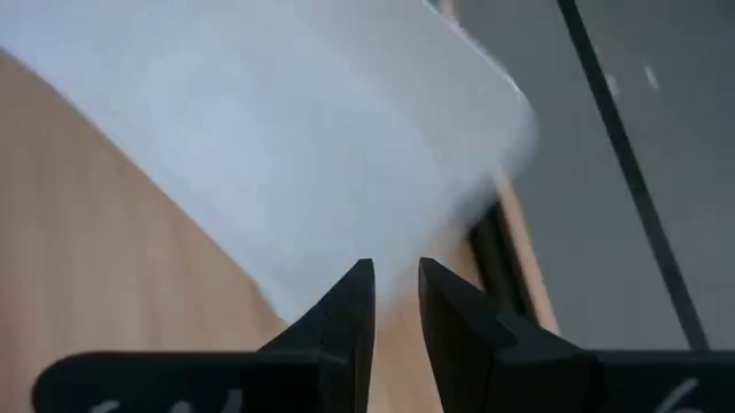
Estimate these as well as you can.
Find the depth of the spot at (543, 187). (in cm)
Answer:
118.8cm
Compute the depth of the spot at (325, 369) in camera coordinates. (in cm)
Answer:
3.8cm
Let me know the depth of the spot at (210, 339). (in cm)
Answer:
19.9cm
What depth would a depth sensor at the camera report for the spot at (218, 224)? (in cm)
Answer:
21.1cm
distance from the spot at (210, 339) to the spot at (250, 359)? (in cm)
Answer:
18.9cm
